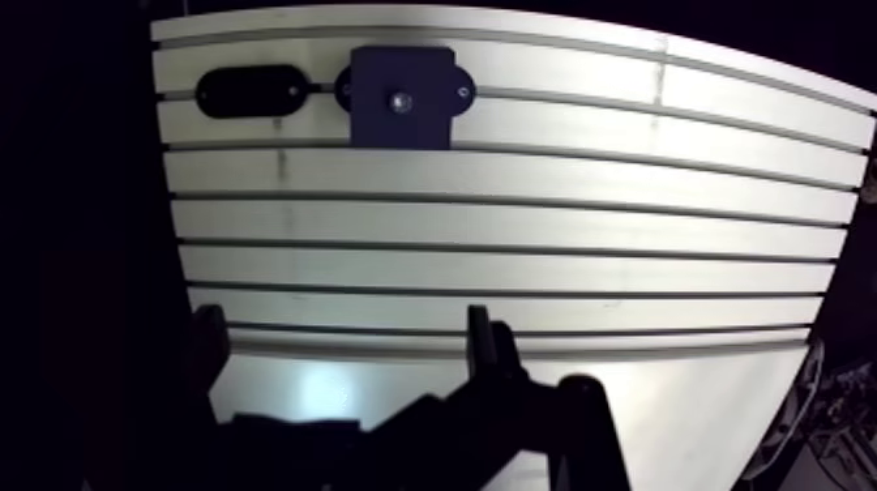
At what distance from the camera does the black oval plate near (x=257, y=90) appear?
Around 39.4 cm
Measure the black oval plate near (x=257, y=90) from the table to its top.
Around 1.8 cm
